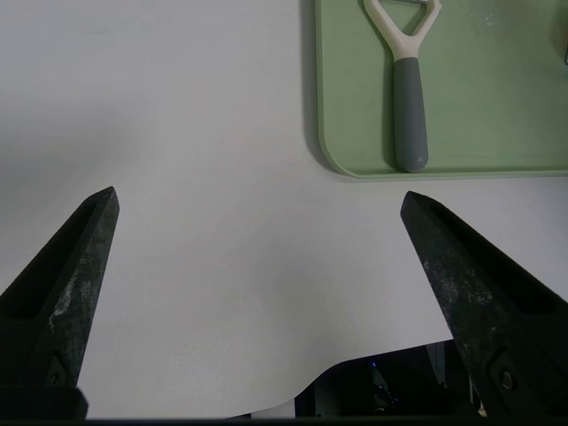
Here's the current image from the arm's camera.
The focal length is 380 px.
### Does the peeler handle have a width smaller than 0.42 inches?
No

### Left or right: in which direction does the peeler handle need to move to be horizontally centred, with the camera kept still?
Left

